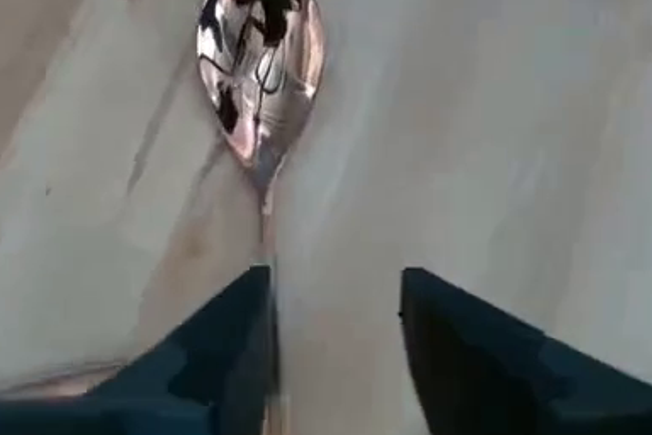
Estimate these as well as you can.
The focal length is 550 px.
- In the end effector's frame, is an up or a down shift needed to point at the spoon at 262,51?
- Go up.
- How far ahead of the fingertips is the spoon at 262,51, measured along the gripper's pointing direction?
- Around 3.3 inches to go.
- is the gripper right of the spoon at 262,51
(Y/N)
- Y
